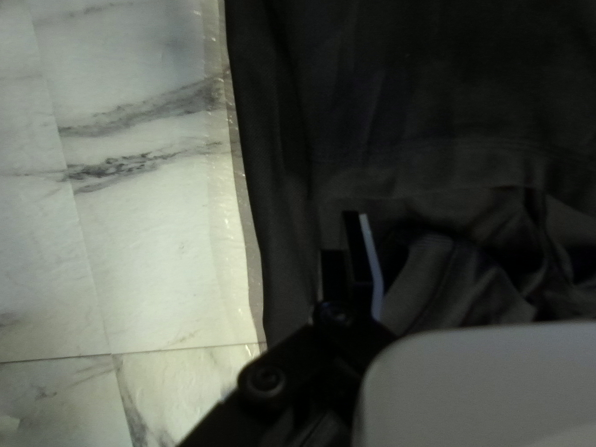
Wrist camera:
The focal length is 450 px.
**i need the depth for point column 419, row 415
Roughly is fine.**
Approximately 6 cm.

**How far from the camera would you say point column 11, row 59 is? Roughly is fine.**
Maybe 18 cm.

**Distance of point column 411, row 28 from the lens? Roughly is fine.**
About 18 cm from the camera.

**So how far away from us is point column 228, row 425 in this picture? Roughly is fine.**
It's roughly 9 cm from the lens.

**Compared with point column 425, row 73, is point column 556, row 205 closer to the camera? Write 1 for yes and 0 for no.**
0

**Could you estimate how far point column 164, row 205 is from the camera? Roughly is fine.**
Depth: 21 cm.

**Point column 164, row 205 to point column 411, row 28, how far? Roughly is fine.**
Estimated: 13 cm.

